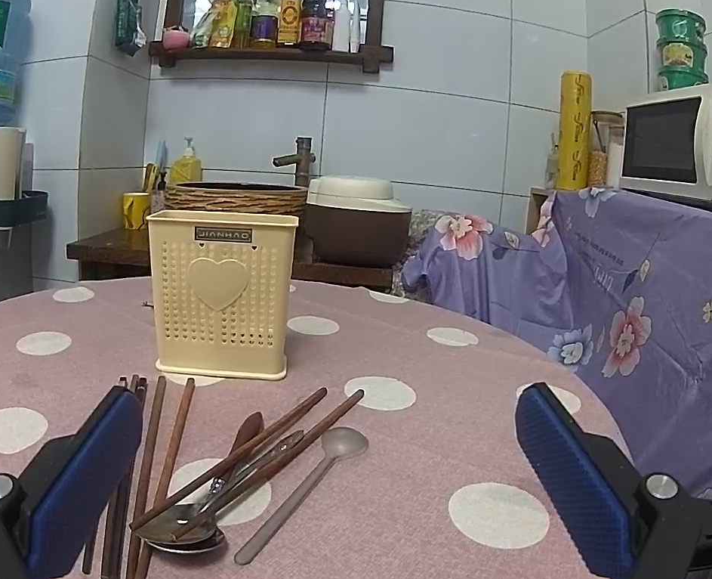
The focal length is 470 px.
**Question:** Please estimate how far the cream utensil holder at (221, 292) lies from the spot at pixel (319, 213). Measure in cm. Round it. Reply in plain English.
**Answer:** Around 58 cm, point to point.

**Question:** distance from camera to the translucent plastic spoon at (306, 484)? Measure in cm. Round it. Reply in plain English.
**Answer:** It's 30 cm away.

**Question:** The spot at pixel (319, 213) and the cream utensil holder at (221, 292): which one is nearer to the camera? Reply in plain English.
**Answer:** It's the cream utensil holder at (221, 292).

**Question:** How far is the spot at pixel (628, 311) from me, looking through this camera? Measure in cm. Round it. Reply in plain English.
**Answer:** I'd say 80 cm.

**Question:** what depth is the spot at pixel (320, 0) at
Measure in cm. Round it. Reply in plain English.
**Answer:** About 117 cm from the camera.

